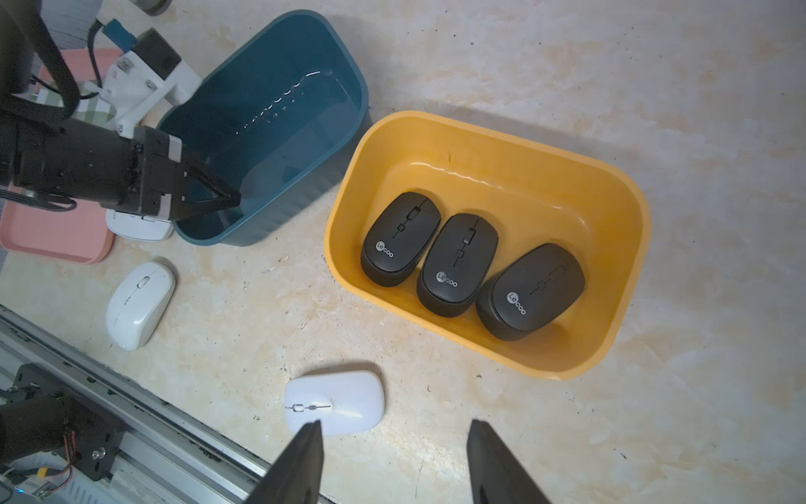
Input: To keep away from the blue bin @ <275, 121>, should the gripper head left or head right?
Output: right
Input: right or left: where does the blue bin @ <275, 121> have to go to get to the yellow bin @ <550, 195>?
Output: right
